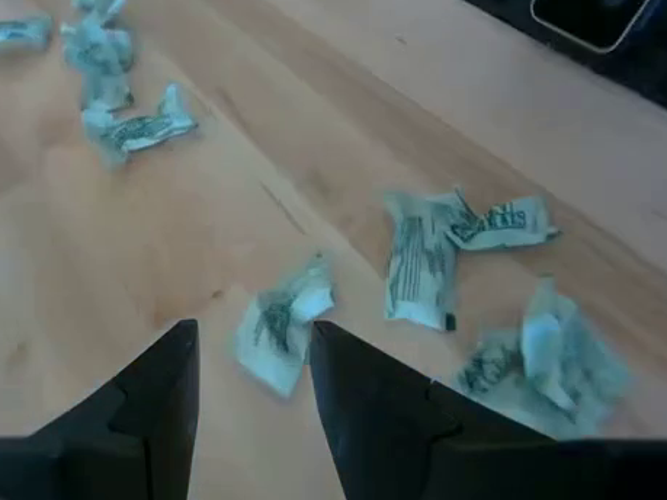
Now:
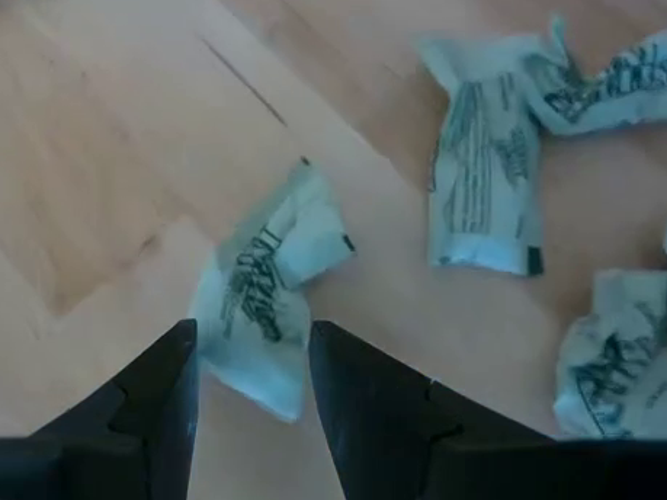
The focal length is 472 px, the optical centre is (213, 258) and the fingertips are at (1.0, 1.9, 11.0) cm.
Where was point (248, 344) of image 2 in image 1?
[269, 350]
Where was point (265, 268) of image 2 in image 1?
[285, 310]
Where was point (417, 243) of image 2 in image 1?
[378, 306]
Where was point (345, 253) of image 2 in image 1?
[330, 304]
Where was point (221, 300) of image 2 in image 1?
[256, 322]
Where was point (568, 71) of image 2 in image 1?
[467, 214]
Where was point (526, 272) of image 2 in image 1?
[444, 328]
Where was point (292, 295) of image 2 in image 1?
[298, 328]
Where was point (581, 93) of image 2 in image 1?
[471, 226]
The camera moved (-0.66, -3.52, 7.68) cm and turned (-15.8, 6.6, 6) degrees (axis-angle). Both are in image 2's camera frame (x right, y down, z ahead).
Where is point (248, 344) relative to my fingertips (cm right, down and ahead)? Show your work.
In image 1: (269, 350)
Lens distortion: small
Corrected for the turn = (269, 350) rotated by (15.8, -6.6, -6) degrees = (216, 215)
Shift in y = 215 - 344 = -129 px
Pixels from centre = 215 - 258 = -43 px
Depth = (focal length × move down - pixels from centre × move ahead) / shift = (472 × (-3.52) - (-43) × 7.68) / (-129) = (-1661.44 - (-330.24)) / (-129) = -1331.2 / (-129) = 10.3 cm
Right of the camera = (x - centre x) × depth / focal length = (248 - 213) × 10.3 / 472 = 0.8 cm
Down from the camera = (y - centre y) × depth / focal length = (344 - 258) × 10.3 / 472 = 1.9 cm
From the fingertips = (right, down, depth) - fingertips = (0.8, 1.9, 10.3) - (1.0, 1.9, 11.0) = (-0.2, 0.0, -0.7) cm
Would closing now pinch that exact spot? yes
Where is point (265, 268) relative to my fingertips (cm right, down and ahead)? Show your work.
In image 1: (285, 310)
Lens distortion: small
Corrected for the turn = (285, 310) rotated by (15.8, -6.6, -6) degrees = (228, 174)
Shift in y = 174 - 268 = -94 px
Pixels from centre = 174 - 258 = -84 px
Depth = (focal length × move down - pixels from centre × move ahead) / shift = (472 × (-3.52) - (-84) × 7.68) / (-94) = (-1661.44 - (-645.12)) / (-94) = -1016.32 / (-94) = 10.8 cm
Right of the camera = (x - centre x) × depth / focal length = (265 - 213) × 10.8 / 472 = 1.2 cm
Down from the camera = (y - centre y) × depth / focal length = (268 - 258) × 10.8 / 472 = 0.2 cm
From the fingertips = (right, down, depth) - fingertips = (1.2, 0.2, 10.8) - (1.0, 1.9, 11.0) = (0.2, -1.7, -0.2) cm
Would closing now pinch that exact spot? maybe
